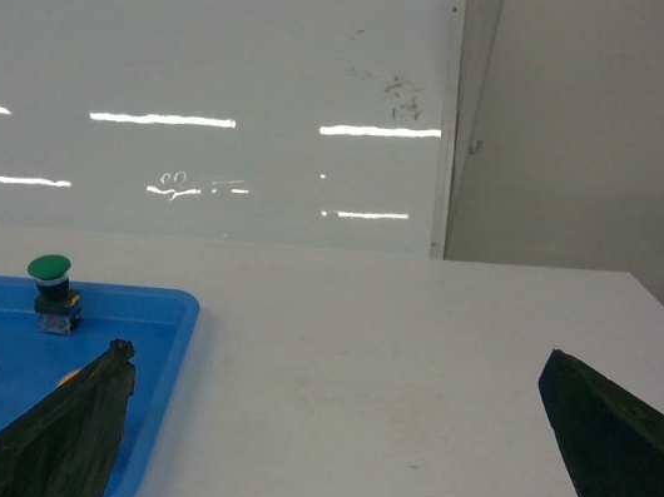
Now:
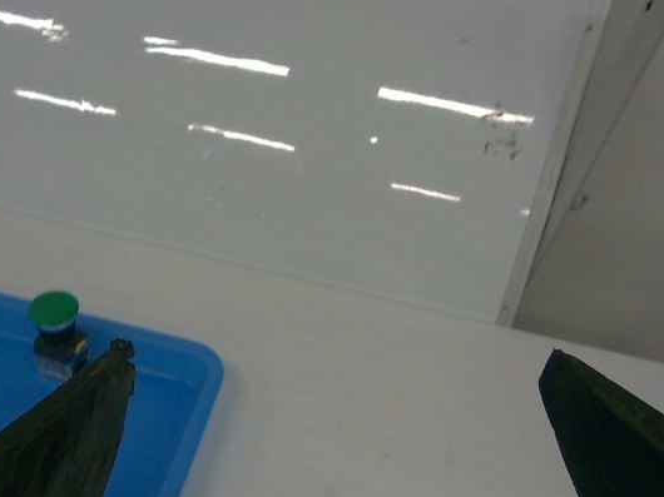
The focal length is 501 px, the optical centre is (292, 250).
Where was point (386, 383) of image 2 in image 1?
[339, 308]
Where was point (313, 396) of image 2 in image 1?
[279, 322]
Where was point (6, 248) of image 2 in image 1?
out of view
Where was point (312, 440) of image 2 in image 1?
[281, 350]
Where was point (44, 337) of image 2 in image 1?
[43, 293]
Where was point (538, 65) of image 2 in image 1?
[421, 43]
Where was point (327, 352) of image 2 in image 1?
[287, 293]
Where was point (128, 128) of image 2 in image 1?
[92, 140]
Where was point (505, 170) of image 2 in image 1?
[412, 130]
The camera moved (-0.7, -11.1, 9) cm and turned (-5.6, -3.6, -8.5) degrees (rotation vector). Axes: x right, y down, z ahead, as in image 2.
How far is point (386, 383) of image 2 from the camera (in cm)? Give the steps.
Match in image 1: (339, 308)
Lens distortion: small
Corrected for the turn = (339, 308) rotated by (5.6, 3.6, 8.5) degrees = (365, 268)
Shift in y = 268 - 383 = -115 px
Pixels from centre = 268 - 250 = 18 px
Depth = (focal length · move down - pixels from centre · move ahead) / shift = (501 · (-11.1) - 18 · 9) / (-115) = (-5561.1 - 162) / (-115) = -5723.1 / (-115) = 49.8 cm
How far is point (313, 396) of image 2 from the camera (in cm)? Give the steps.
Match in image 1: (279, 322)
Lens distortion: small
Corrected for the turn = (279, 322) rotated by (5.6, 3.6, 8.5) degrees = (304, 272)
Shift in y = 272 - 396 = -124 px
Pixels from centre = 272 - 250 = 22 px
Depth = (focal length · move down - pixels from centre · move ahead) / shift = (501 · (-11.1) - 22 · 9) / (-124) = (-5561.1 - 198) / (-124) = -5759.1 / (-124) = 46.4 cm
